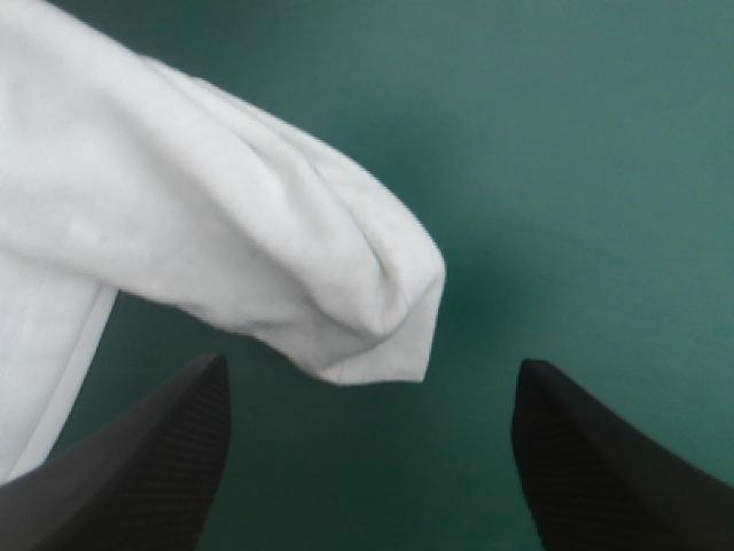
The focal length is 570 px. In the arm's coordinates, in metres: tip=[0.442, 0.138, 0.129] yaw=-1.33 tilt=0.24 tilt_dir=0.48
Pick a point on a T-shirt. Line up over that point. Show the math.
T-shirt: pixel (345, 288)
Spot straight below the gripper: (377, 349)
Error right in the picture ≈ -0.008 m
Error up in the picture ≈ 0.019 m
Picture right, in the arm's axes = (cos(yaw), sin(yaw)) = (cos(-1.33), sin(-1.33)) = (0.238, -0.971)
Picture up, in the arm's axes = (-sin(yaw), cos(yaw)) = (0.971, 0.238)
Move = error right × picture right + error up × picture up = -0.008 × (0.238, -0.971) + 0.019 × (0.971, 0.238) = (0.017, 0.012) m
New position = tip + move = (0.442, 0.138) + (0.017, 0.012) = (0.459, 0.150) m
Distance to move = √(0.017² + 0.012²) = 0.021 m
Already lined up (within 0.02 m)? 0.021 ≥ 0.02, so no
